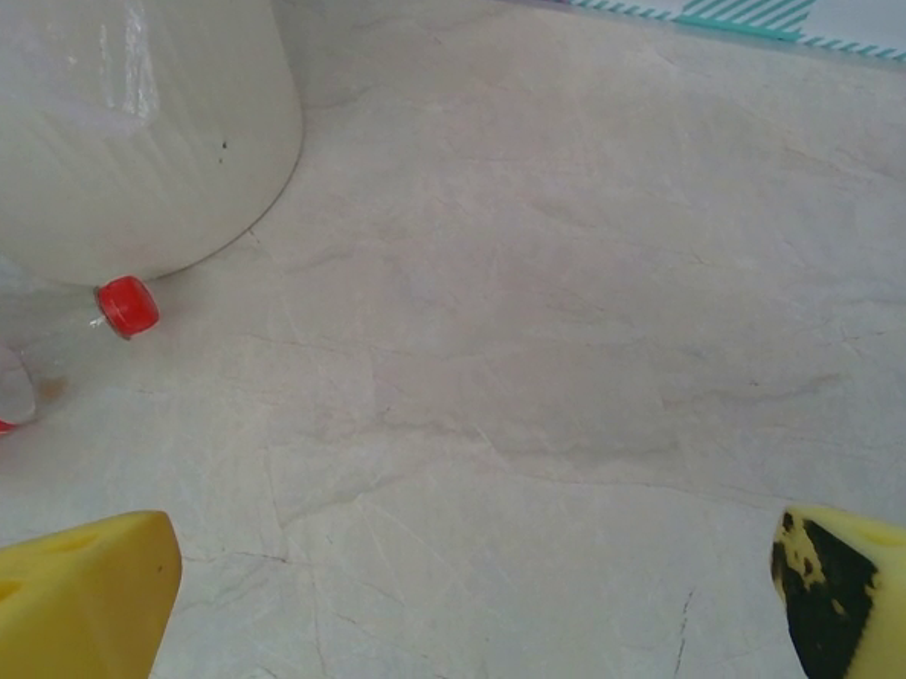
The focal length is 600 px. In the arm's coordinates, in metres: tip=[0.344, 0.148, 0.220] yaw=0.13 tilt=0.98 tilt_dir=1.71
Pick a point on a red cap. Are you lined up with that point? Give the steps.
Red cap: pixel (127, 304)
Where the gripper would land if lowered straight down: (485, 615)
Error right in the image ≈ -0.181 m
Error up in the image ≈ 0.144 m
Image right, in the arm's axes = (cos(yaw), sin(yaw)) = (cos(0.13), sin(0.13)) = (0.992, 0.130)
Image up, in the arm's axes = (-sin(yaw), cos(yaw)) = (-0.130, 0.992)
Move = error right × image right + error up × image up = -0.181 × (0.992, 0.130) + 0.144 × (-0.130, 0.992) = (-0.198, 0.119) m
New position = tip + move = (0.344, 0.148) + (-0.198, 0.119) = (0.146, 0.267) m
Distance to move = √((-0.198)² + 0.119²) = 0.231 m
Lined up (within 0.02 m)? 0.231 ≥ 0.02, so no
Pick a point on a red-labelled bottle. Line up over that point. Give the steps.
Red-labelled bottle: pixel (41, 339)
Where the gripper would land if lowered straight down: (485, 615)
Error right in the image ≈ -0.257 m
Error up in the image ≈ 0.148 m
Image right, in the arm's axes = (cos(yaw), sin(yaw)) = (cos(0.13), sin(0.13)) = (0.992, 0.130)
Image up, in the arm's axes = (-sin(yaw), cos(yaw)) = (-0.130, 0.992)
Move = error right × image right + error up × image up = -0.257 × (0.992, 0.130) + 0.148 × (-0.130, 0.992) = (-0.274, 0.113) m
New position = tip + move = (0.344, 0.148) + (-0.274, 0.113) = (0.070, 0.261) m
Distance to move = √((-0.274)² + 0.113²) = 0.296 m
Lined up already (within 0.02 m)? 0.296 ≥ 0.02, so no
